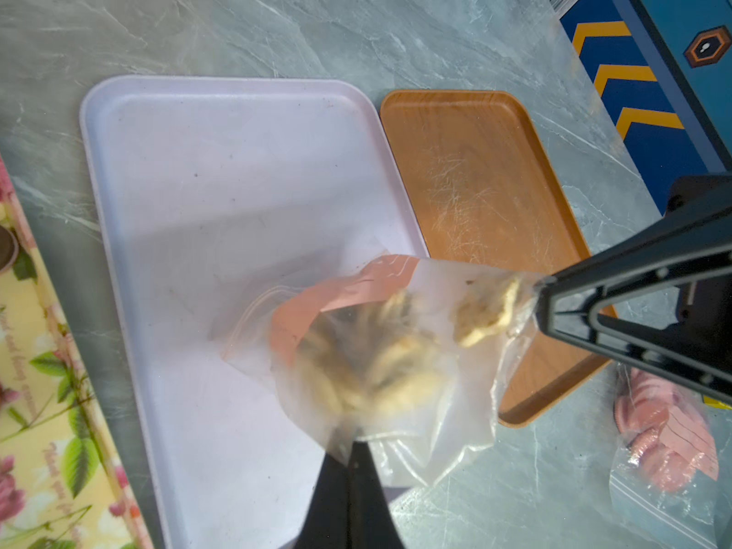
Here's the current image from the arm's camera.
Quick sanity check: the surface at (503, 128) more than 80 cm out from the camera? Nope.
Seen from the camera, which is farther off, the surface at (632, 217) or the surface at (192, 478)? surface at (632, 217)
Which one is more distant from the lens: the surface at (42, 390) or the surface at (310, 199)? surface at (310, 199)
Is the surface at (287, 490) in excess of 30 cm from the lens? Nope.
